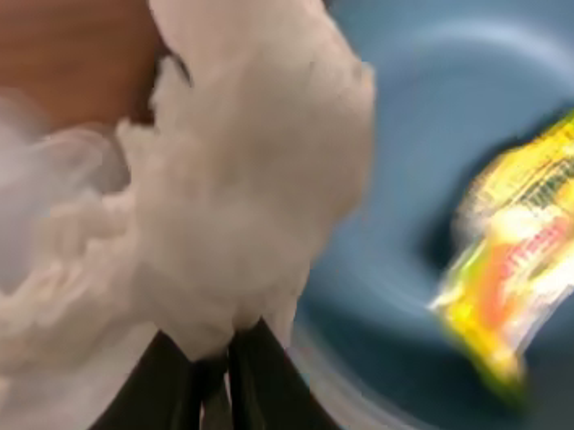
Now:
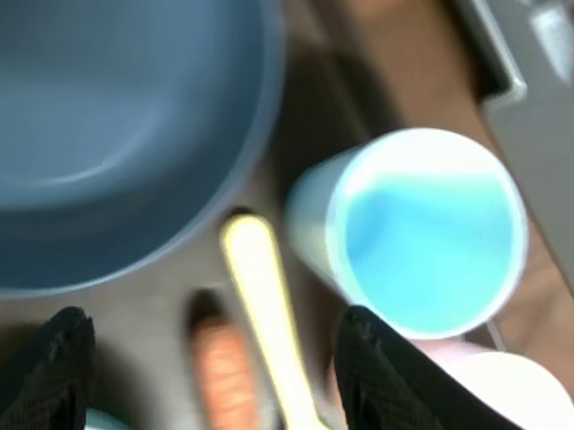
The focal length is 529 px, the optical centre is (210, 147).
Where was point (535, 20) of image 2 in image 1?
out of view
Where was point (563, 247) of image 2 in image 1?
out of view
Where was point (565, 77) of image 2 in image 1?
out of view
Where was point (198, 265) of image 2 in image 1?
out of view
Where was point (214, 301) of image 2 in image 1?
out of view
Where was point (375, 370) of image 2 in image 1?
on the gripper
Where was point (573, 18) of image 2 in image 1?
out of view
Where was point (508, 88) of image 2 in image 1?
out of view
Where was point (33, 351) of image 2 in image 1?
on the gripper
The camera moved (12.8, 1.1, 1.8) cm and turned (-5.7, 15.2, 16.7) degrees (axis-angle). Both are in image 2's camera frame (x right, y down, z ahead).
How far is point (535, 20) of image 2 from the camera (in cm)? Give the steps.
In image 1: out of view, so can't triangulate
Estimated depth ~ 23.6 cm
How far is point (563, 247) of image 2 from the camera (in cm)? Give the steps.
In image 1: out of view, so can't triangulate
Estimated depth ~ 28.8 cm
